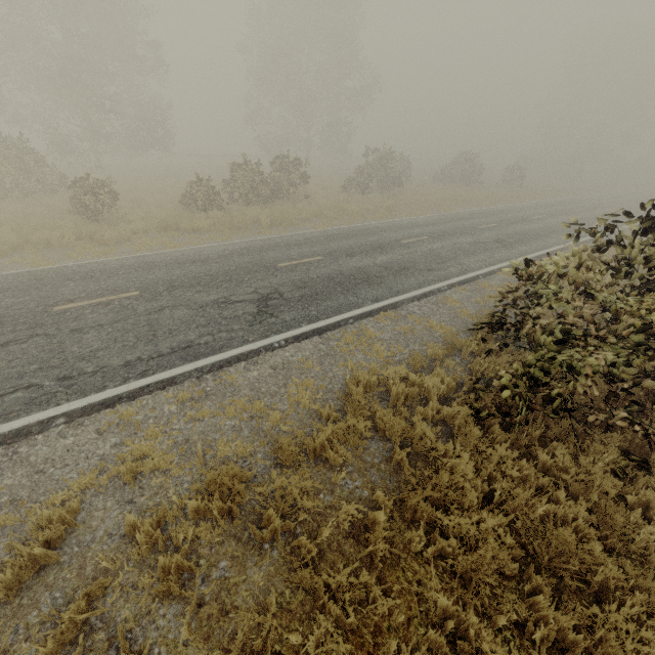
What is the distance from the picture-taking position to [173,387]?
5793 millimetres

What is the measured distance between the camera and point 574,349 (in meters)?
3.97

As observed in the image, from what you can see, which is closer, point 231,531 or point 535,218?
point 231,531

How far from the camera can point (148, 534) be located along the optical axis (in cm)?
359

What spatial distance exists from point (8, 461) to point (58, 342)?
269 centimetres

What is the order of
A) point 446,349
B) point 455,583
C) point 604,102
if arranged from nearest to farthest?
point 455,583
point 446,349
point 604,102

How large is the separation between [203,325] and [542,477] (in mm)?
6822

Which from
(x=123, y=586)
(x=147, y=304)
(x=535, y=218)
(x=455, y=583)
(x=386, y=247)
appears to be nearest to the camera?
(x=123, y=586)

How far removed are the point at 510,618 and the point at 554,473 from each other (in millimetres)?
2192

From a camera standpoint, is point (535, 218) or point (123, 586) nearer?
point (123, 586)

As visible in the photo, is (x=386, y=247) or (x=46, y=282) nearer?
(x=46, y=282)

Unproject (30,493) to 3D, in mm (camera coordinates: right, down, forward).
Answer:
(-3699, 2069, 4074)

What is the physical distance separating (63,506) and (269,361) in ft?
11.9

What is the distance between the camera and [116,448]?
4699 mm

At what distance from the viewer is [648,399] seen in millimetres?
5703

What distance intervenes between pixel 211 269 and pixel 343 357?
5590 mm

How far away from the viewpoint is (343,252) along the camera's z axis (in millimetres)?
12195

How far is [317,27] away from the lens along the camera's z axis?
30688 mm

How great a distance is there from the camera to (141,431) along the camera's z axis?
4.98 m

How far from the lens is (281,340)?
23.3ft

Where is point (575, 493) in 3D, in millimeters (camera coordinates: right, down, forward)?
(3395, 2275, 4480)
